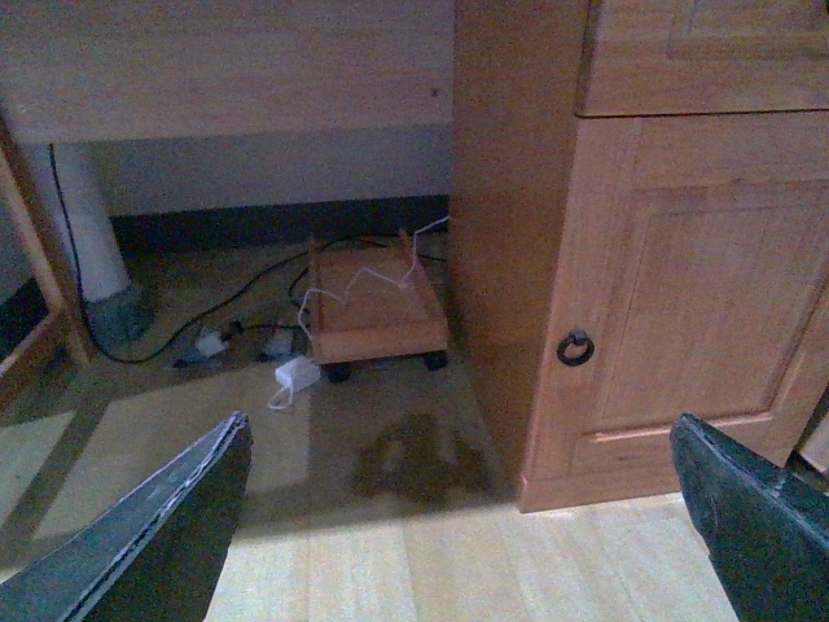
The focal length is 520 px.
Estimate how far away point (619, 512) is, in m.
0.699
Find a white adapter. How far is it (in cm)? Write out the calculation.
Position in the image: (297, 375)
Edge pixels: (268, 402), (312, 360)
Span in pixels = sqrt((312 - 268)**2 + (402 - 360)**2) = 61 px
Real span ~ 10.4 cm
Depth = focal length * real span / span in pixels = 520 * 10.4 / 61 = 88.7 cm
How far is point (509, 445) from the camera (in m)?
0.729
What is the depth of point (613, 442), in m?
0.672
